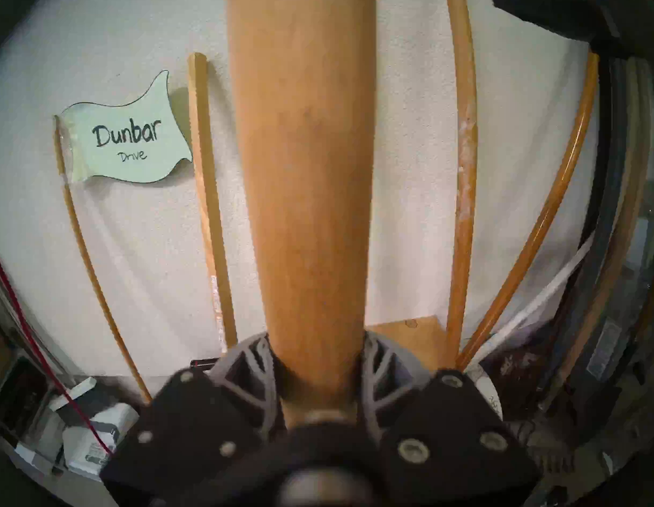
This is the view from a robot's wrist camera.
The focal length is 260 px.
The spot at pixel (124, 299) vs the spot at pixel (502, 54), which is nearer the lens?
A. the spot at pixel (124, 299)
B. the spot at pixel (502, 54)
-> B
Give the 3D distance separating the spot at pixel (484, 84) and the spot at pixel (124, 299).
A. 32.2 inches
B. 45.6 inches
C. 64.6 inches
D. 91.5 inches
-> A
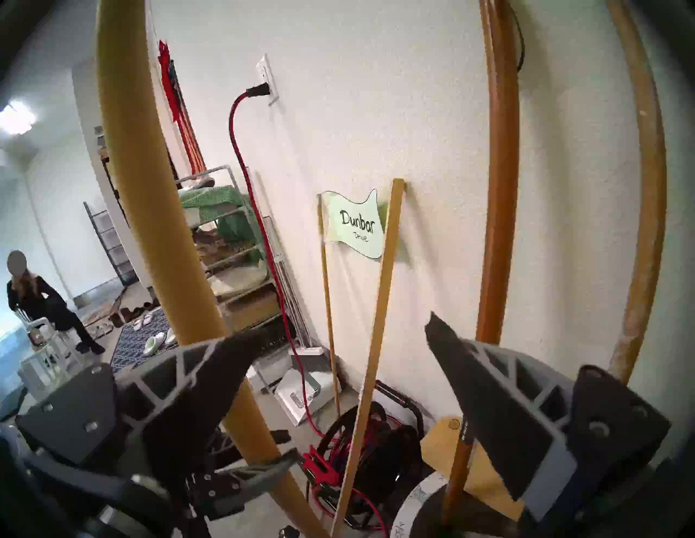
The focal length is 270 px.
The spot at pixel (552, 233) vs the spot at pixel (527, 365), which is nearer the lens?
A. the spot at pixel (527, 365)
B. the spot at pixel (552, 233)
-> A
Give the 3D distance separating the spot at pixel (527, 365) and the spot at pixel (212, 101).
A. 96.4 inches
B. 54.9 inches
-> B
